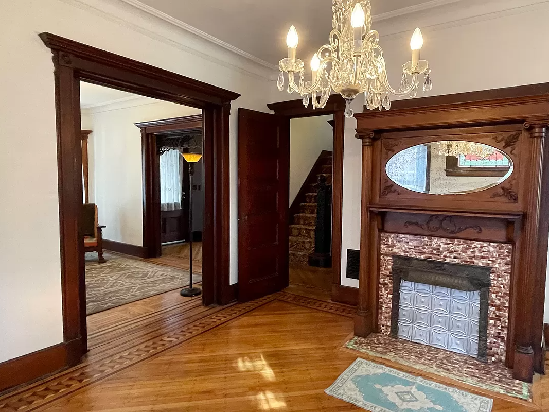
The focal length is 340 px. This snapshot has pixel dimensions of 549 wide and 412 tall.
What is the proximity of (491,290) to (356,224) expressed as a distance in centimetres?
148

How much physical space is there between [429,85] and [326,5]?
155 centimetres

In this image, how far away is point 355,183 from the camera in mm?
3702

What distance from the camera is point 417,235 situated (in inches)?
114

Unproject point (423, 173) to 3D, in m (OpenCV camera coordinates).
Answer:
(1.27, -0.28, 2.84)

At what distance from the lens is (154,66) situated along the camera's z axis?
125 inches

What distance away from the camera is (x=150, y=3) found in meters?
2.91

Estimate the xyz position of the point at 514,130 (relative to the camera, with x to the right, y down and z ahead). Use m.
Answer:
(1.76, -0.55, 2.38)

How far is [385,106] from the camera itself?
2.00 metres

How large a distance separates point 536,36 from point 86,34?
3.48 meters

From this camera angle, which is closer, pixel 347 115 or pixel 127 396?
pixel 347 115

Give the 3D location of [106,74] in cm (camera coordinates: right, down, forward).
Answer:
(-133, -104, 283)

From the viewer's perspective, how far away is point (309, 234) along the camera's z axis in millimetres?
6137

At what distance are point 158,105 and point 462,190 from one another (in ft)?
16.1

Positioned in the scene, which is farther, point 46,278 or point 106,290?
point 106,290

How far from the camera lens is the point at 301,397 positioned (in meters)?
2.26

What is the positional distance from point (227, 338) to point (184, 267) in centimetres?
274

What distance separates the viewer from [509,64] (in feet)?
8.69

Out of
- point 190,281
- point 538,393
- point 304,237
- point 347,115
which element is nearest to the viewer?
point 347,115

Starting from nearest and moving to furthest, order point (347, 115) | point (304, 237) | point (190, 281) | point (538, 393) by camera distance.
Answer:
point (347, 115), point (538, 393), point (190, 281), point (304, 237)

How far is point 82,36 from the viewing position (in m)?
2.71

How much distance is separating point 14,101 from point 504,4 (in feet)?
12.1

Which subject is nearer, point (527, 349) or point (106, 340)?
point (527, 349)
